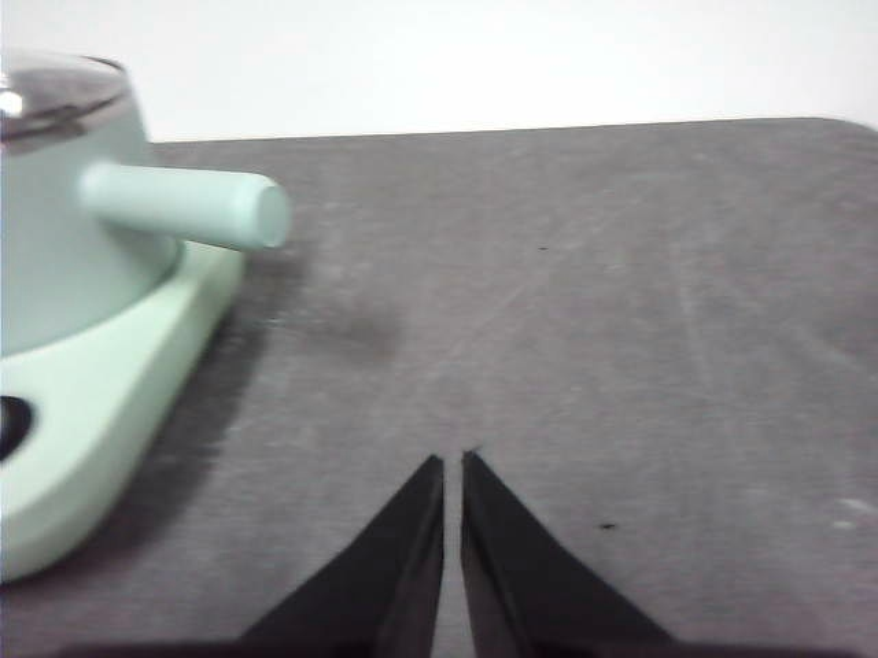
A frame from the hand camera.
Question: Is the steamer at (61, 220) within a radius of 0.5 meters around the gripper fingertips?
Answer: Yes

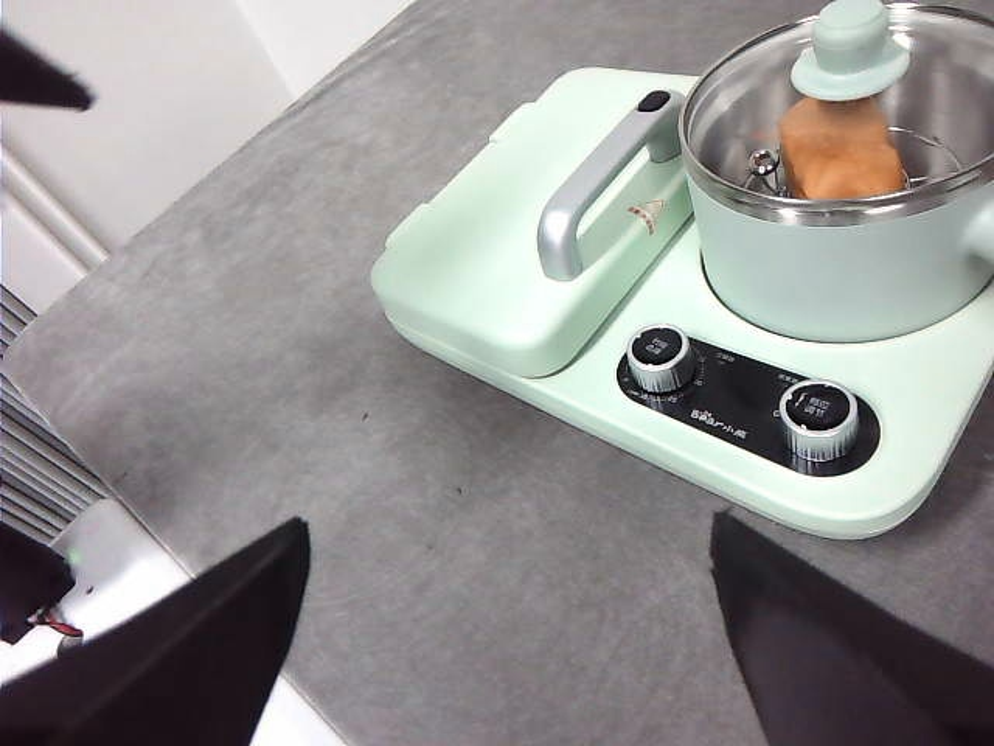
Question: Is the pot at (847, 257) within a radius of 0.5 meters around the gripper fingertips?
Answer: Yes

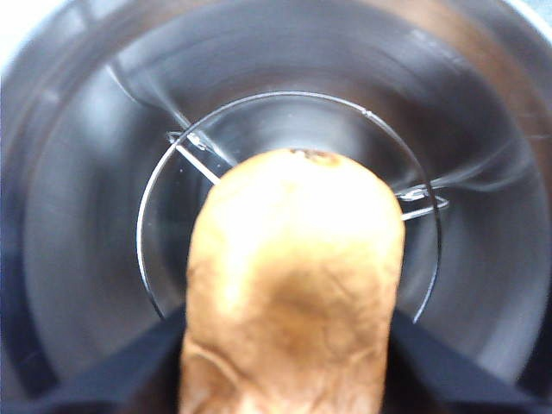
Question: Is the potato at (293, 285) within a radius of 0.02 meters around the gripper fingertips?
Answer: No

